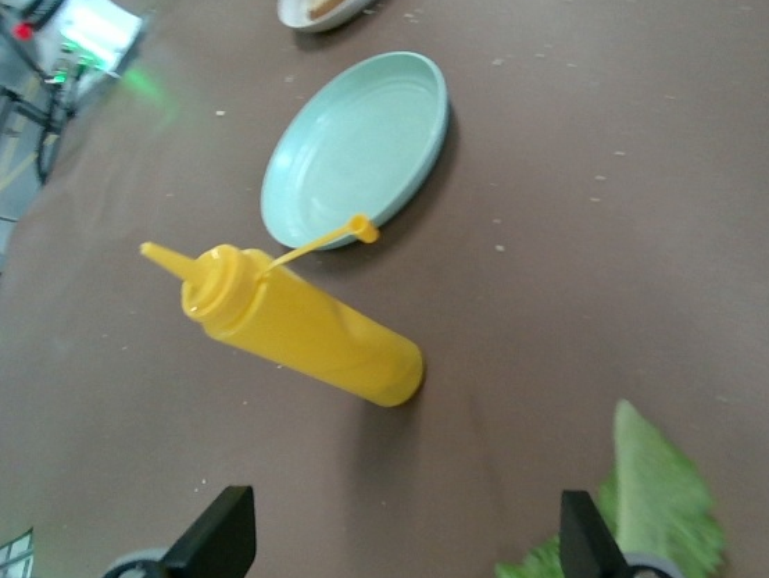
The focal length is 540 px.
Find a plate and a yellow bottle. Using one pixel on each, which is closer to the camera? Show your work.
Plate: pixel (358, 150), depth: about 48.2 cm
Yellow bottle: pixel (247, 300), depth: about 24.5 cm
Depths: 24.5 < 48.2
Closer: yellow bottle
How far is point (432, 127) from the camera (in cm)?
43.2
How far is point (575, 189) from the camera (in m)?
0.344
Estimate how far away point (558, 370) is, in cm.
30.1
